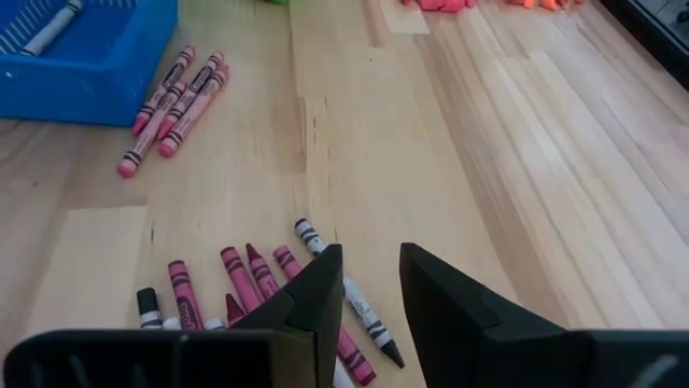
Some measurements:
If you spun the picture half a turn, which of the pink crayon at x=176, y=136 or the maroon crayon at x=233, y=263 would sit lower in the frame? the pink crayon
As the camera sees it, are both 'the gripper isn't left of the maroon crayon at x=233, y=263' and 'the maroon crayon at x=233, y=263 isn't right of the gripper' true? yes
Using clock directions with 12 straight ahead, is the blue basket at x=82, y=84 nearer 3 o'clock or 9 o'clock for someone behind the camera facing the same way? 9 o'clock
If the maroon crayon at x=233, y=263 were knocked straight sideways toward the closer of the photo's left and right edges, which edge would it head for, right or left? left
